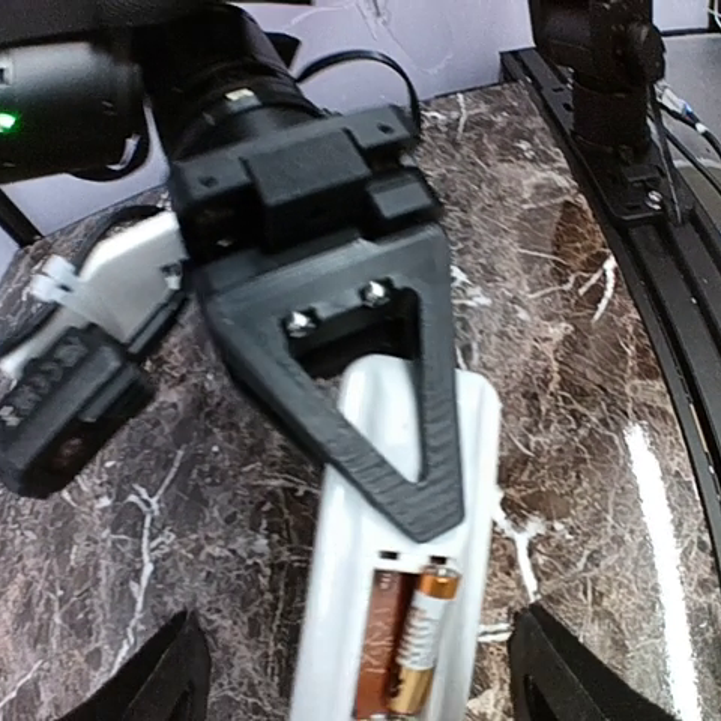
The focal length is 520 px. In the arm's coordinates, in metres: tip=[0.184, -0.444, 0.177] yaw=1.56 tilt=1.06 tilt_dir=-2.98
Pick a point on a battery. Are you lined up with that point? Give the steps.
Battery: at (439, 582)
Spot straight below the gripper: (398, 644)
Offset right in the image: about 0.013 m
Offset up in the image: about 0.014 m
Image right, in the arm's axes = (cos(yaw), sin(yaw)) = (cos(1.56), sin(1.56)) = (0.011, 1.000)
Image up, in the arm's axes = (-sin(yaw), cos(yaw)) = (-1.000, 0.011)
Move = offset right * image right + offset up * image up = 0.013 * (0.011, 1.000) + 0.014 * (-1.000, 0.011) = (-0.014, 0.013) m
Target = tip + move = (0.184, -0.444) + (-0.014, 0.013) = (0.170, -0.431) m
Distance to move = sqrt((-0.014)^2 + 0.013^2) = 0.019 m
Lined up (within 0.02 m)? 0.019 < 0.02, so yes
